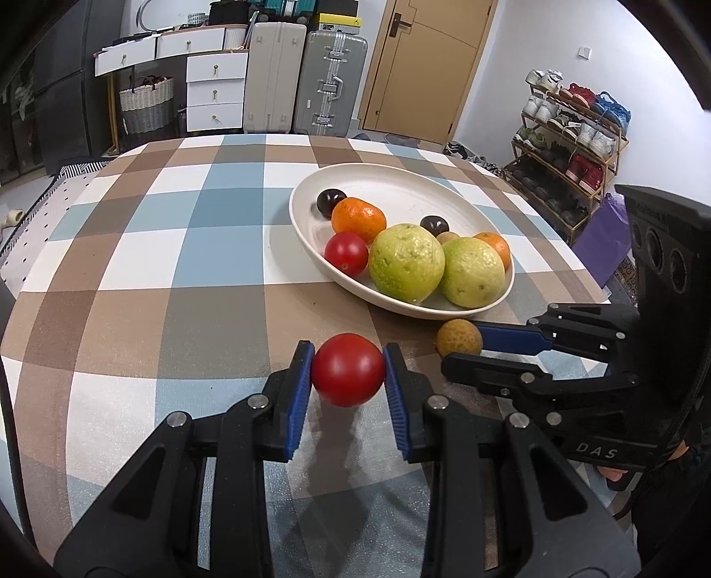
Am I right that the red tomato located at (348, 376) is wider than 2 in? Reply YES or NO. NO
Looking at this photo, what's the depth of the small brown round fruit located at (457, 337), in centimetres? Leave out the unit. 14
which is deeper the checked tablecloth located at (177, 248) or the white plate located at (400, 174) white plate
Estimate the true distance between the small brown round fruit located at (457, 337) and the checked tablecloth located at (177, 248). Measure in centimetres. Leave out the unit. 20
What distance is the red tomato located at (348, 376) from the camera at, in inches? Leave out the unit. 4
